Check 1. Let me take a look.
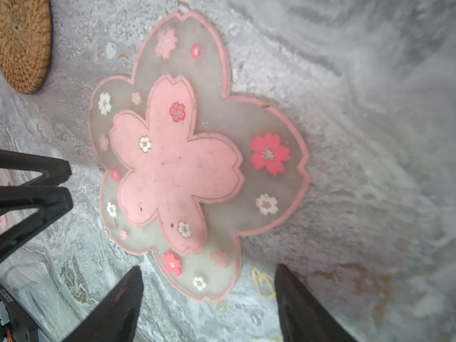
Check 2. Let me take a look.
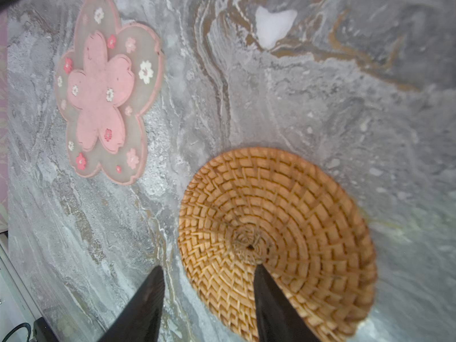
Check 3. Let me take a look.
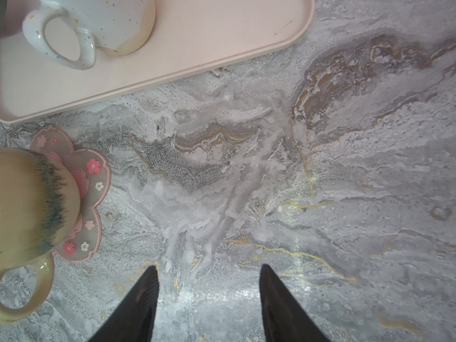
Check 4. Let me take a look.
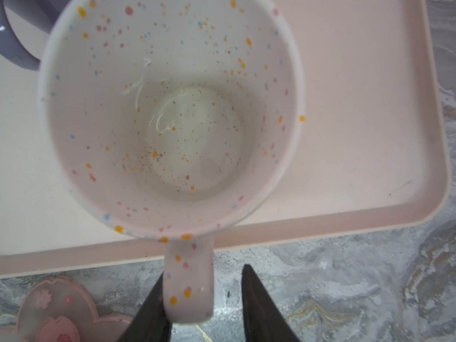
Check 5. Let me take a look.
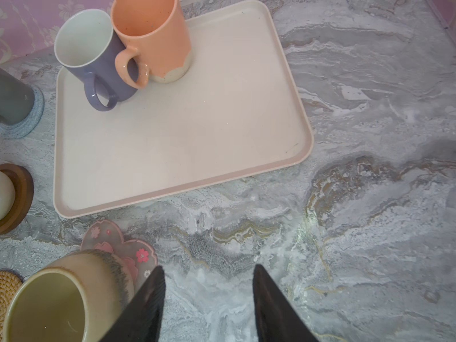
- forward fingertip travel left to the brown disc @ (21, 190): 200 mm
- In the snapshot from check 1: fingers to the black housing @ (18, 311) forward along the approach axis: 114 mm
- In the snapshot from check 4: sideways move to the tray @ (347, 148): 113 mm right
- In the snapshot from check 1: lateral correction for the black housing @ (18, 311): Left
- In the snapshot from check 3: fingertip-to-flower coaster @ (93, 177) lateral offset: 128 mm left
